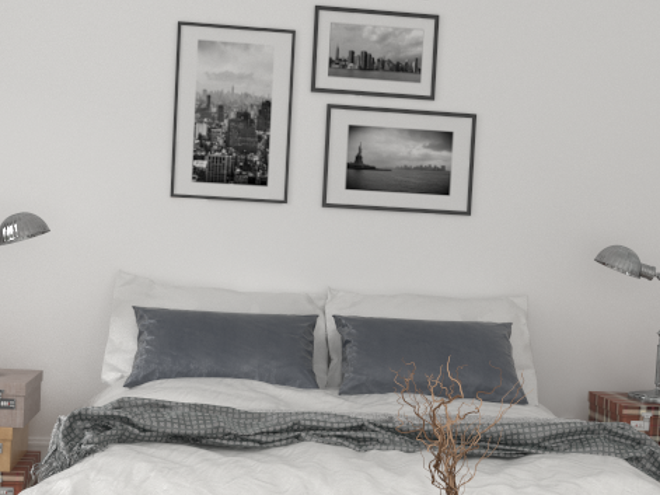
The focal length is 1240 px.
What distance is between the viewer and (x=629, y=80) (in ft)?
19.9

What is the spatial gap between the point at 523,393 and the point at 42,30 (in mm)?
2734

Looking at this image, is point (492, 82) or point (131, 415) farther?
point (492, 82)

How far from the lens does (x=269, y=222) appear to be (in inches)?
233

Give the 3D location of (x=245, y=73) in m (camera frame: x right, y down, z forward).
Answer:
(-0.39, -0.81, 5.89)

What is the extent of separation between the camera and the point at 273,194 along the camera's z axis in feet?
19.4

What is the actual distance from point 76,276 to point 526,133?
2.25m

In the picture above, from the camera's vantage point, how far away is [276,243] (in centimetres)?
592

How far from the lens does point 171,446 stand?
392 centimetres

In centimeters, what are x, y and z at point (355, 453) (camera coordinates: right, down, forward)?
(8, 66, 398)

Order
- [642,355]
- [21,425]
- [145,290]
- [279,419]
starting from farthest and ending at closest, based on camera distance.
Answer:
1. [642,355]
2. [145,290]
3. [21,425]
4. [279,419]

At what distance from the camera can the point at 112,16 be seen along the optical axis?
584 cm

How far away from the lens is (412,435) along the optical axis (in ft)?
13.6

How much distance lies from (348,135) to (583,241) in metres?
1.27

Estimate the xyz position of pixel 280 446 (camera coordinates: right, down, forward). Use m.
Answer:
(-0.16, 0.65, 4.05)

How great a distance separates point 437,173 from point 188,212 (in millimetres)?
1201

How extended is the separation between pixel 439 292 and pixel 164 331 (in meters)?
1.42

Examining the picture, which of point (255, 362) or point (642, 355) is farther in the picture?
point (642, 355)

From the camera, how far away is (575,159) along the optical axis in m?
6.05

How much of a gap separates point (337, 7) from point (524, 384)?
6.47ft

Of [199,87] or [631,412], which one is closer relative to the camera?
[631,412]

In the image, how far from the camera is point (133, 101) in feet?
19.2

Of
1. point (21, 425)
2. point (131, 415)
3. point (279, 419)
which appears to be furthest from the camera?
point (21, 425)
